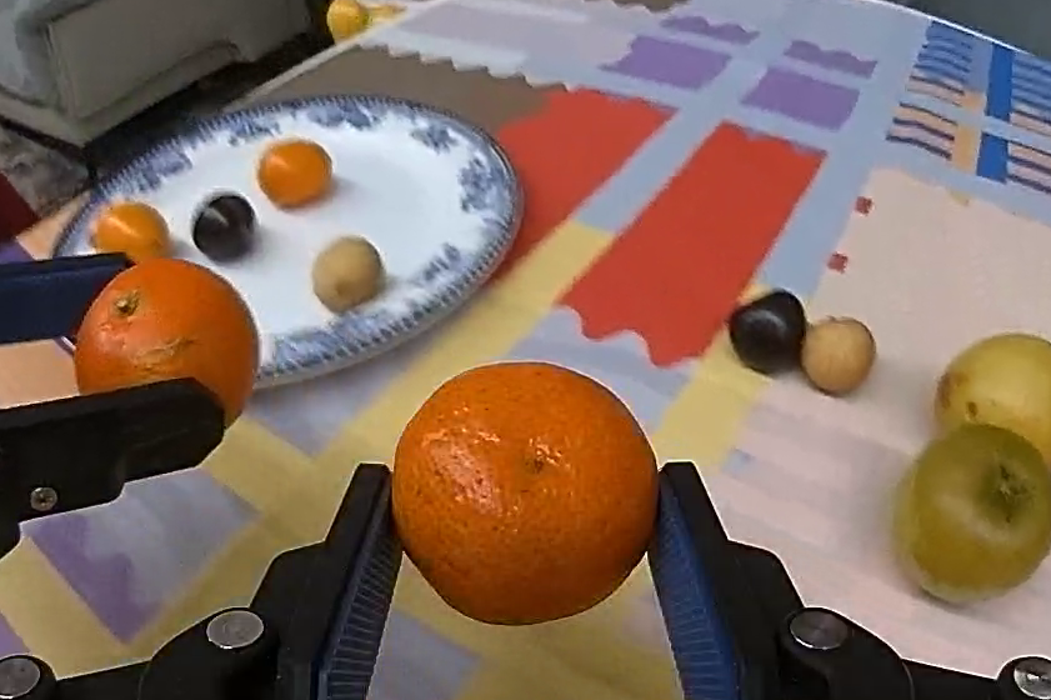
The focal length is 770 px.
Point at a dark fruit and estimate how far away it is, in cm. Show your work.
Position in the image: (765, 333)
Opposite edges: (758, 297), (782, 370)
Apparent size = sqrt((782 - 758)^2 + (370 - 297)^2) = 77 px
Physical size ≈ 2.6 cm
Distance from the camera = focal length * physical size / apparent size = 770 * 2.6 / 77 = 26.0 cm
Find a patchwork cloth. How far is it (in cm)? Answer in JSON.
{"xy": [932, 214], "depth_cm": 33.3}
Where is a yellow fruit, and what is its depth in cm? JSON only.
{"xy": [1015, 384], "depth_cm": 19.4}
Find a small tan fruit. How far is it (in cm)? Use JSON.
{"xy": [835, 344], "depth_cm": 24.1}
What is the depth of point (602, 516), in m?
0.10
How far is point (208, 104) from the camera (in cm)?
206.1
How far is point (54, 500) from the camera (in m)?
0.11
